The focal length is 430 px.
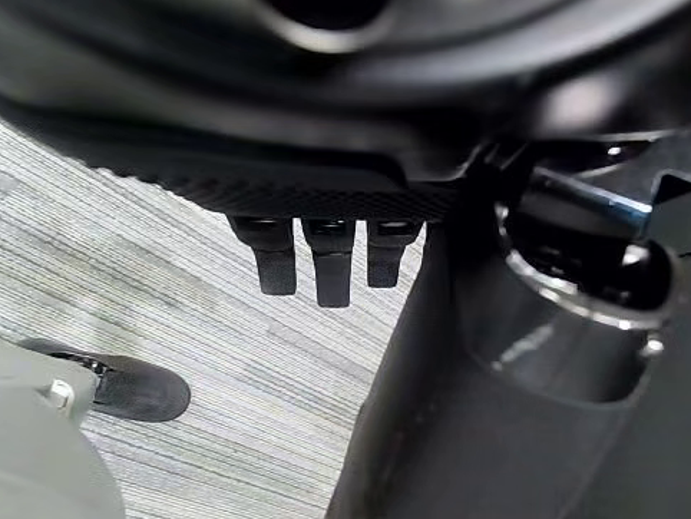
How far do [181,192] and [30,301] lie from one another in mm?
577

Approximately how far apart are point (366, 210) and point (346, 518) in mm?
69

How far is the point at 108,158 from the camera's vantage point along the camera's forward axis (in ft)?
0.22

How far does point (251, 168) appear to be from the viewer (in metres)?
0.07

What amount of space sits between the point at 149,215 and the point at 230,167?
586 millimetres

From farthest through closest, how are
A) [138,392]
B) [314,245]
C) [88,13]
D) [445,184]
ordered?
1. [138,392]
2. [314,245]
3. [445,184]
4. [88,13]

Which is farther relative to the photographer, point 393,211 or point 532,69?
point 393,211

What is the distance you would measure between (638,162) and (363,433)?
7.3 cm

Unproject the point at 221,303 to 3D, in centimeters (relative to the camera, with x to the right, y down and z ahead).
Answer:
(-17.5, 6.4, 63.6)

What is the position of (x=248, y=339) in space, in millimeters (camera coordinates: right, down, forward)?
(-142, 119, 651)

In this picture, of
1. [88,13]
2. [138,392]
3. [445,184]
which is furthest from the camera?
[138,392]

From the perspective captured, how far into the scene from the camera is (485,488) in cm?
7.2

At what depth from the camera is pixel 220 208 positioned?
0.08 metres

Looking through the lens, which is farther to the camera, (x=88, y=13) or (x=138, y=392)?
(x=138, y=392)

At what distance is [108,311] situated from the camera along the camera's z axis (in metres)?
0.57

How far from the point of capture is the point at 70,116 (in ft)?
0.20

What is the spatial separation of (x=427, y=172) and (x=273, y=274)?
115 mm

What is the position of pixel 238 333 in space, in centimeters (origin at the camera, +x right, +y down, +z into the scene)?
(-15.5, 10.9, 64.4)

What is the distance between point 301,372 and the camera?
0.68 meters

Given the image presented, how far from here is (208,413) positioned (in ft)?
2.03

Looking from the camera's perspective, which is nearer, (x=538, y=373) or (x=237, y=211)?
(x=538, y=373)

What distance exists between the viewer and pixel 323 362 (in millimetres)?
702

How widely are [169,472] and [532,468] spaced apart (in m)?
0.64
